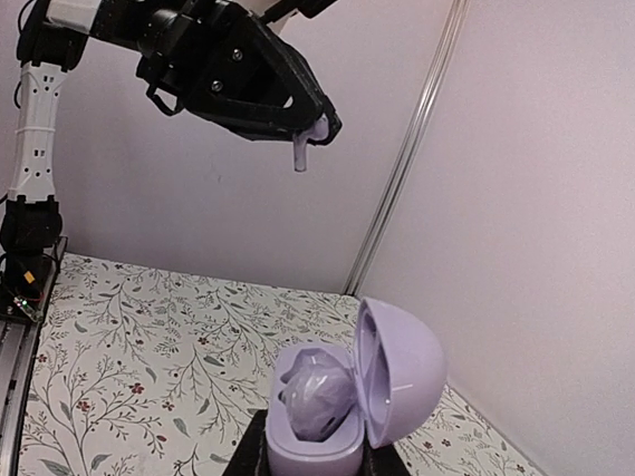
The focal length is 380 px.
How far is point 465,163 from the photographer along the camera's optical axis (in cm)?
80.0

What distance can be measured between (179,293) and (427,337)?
2.162 ft

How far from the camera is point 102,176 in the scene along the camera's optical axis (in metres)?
0.660

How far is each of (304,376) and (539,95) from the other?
804mm

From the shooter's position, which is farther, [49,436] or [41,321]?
[41,321]

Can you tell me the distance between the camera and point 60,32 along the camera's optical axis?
15.16 inches

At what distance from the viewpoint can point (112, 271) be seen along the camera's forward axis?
63.5 cm

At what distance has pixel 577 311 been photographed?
20.95 inches

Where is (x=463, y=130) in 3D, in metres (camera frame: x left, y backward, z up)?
(-0.340, -0.816, 0.247)

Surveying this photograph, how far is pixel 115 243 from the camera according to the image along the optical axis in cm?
72.2

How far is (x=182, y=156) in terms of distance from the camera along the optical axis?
2.368ft

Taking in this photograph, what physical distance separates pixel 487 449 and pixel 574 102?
0.645 meters

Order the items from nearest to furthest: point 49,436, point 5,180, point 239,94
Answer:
point 239,94, point 49,436, point 5,180

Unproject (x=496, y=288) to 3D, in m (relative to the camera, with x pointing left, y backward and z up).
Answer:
(-0.347, -0.682, -0.099)

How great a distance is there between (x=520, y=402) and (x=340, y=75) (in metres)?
0.770

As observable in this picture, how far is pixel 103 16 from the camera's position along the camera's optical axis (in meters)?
0.261

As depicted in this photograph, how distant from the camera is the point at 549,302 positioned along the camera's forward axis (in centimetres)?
58.0

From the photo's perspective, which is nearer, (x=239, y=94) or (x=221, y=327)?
(x=239, y=94)

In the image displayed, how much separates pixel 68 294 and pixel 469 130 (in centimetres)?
86.6

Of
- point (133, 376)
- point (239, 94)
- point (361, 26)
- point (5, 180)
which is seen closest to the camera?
point (239, 94)

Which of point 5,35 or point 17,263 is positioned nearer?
point 17,263

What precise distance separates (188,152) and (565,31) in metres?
0.830

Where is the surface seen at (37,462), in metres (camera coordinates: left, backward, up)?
(0.260, -0.246, -0.213)
